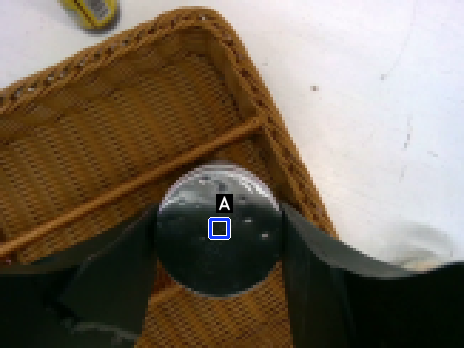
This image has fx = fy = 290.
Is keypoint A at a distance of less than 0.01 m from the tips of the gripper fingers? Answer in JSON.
{"estimate": false}
